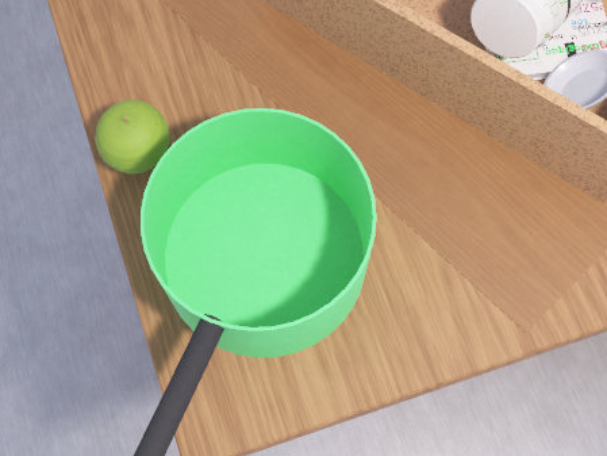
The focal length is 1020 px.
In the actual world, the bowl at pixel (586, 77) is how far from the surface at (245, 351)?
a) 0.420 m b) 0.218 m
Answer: a
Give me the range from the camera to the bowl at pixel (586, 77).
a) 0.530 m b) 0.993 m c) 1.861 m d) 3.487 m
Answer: b
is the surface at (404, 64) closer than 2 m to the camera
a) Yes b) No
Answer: a
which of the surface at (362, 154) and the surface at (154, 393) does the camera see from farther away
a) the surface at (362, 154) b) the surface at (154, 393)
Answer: b
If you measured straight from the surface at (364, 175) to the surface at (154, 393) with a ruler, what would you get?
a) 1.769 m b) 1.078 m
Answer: b
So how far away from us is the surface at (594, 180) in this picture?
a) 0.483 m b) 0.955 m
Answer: b
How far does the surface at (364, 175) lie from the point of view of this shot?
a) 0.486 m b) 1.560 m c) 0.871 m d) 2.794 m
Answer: c
